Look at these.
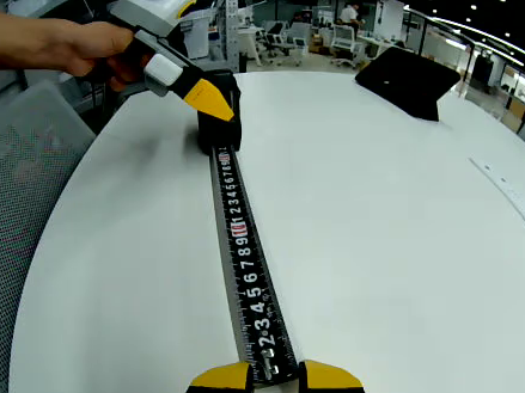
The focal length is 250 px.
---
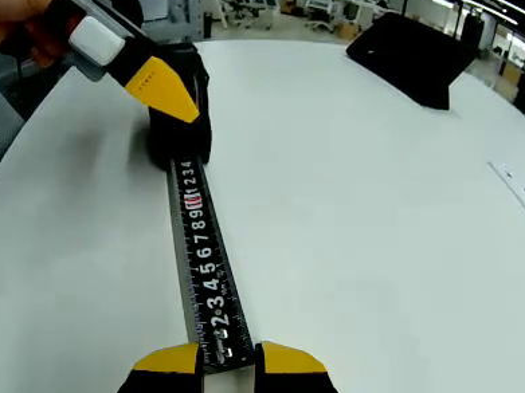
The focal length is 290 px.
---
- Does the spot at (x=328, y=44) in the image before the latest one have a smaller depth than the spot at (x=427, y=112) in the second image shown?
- no
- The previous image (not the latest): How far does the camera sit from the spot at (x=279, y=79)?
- 20.6 inches
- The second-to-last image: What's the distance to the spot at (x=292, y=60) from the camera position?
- 149.6 inches
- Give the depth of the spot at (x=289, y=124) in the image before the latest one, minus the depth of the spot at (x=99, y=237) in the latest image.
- 6.6 inches
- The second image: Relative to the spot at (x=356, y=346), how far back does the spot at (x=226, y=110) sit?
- 6.2 inches
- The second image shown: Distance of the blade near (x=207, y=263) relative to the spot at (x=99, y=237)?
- 3.2 inches
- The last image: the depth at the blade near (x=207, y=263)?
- 5.4 inches
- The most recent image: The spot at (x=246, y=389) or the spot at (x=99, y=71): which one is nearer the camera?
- the spot at (x=246, y=389)
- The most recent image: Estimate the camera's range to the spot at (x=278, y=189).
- 8.2 inches
